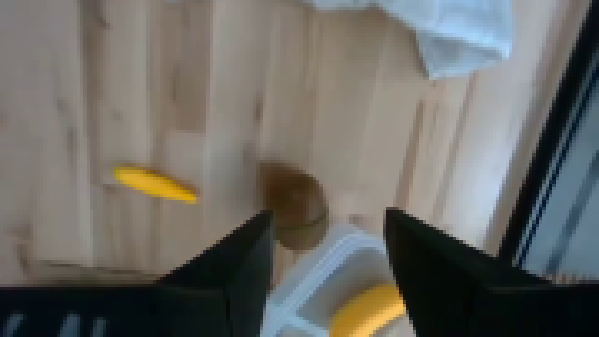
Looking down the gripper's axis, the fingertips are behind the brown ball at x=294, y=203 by 11 centimetres.
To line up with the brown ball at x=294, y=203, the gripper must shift left.
